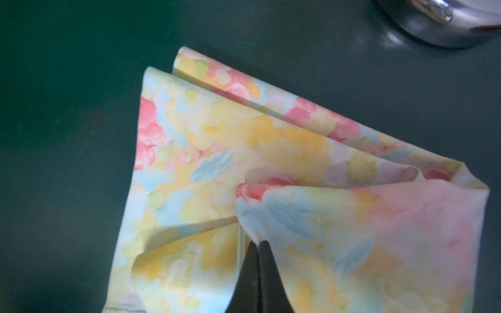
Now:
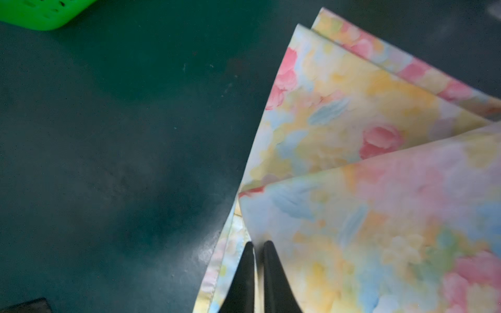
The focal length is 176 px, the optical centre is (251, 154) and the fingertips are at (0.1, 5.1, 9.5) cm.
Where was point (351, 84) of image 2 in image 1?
[229, 135]
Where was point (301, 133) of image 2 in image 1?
[185, 193]
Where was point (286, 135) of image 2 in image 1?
[166, 198]
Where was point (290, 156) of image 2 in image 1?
[175, 222]
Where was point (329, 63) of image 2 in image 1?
[197, 113]
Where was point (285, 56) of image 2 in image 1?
[141, 108]
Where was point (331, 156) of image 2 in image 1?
[226, 214]
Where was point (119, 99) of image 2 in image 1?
out of view
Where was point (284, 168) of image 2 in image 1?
[169, 238]
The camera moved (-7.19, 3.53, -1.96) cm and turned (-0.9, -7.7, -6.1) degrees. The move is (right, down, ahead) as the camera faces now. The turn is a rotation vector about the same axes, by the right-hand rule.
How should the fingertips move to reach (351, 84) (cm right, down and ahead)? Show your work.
In image 1: (229, 135)
Lens distortion: small
Corrected for the turn = (229, 135) rotated by (0.9, 7.7, 6.1) degrees = (255, 131)
Disparity in x = 255 - 351 = -96 px
Pixels from centre = 255 - 251 = 4 px
Depth = (focal length * move right - pixels from centre * move ahead) / disparity = (176 * (-7.19) - 4 * (-1.96)) / (-96) = (-1265.44 - (-7.84)) / (-96) = -1257.6 / (-96) = 13.1 cm
Right of the camera ~ 7.5 cm
Down from the camera ~ -4.9 cm
Offset = (right, down, depth) - fingertips = (7.5, -4.9, 13.1) - (0.1, 5.1, 9.5) = (7.4, -10.0, 3.6) cm
Between the fingers? no
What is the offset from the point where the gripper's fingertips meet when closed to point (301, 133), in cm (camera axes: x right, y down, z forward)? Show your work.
In image 1: (185, 193)
Lens distortion: small
Corrected for the turn = (185, 193) rotated by (0.9, 7.7, 6.1) degrees = (208, 183)
Disparity in x = 208 - 301 = -93 px
Pixels from centre = 208 - 251 = -43 px
Depth = (focal length * move right - pixels from centre * move ahead) / disparity = (176 * (-7.19) - (-43) * (-1.96)) / (-93) = (-1265.44 - 84.28) / (-93) = -1349.72 / (-93) = 14.5 cm
Right of the camera = (x - centre x) * depth / focal length = (301 - 251) * 14.5 / 176 = 4.1 cm
Down from the camera = (y - centre y) * depth / focal length = (133 - 154) * 14.5 / 176 = -1.7 cm
Offset = (right, down, depth) - fingertips = (4.1, -1.7, 14.5) - (0.1, 5.1, 9.5) = (4.0, -6.8, 5.0) cm
Between the fingers? no
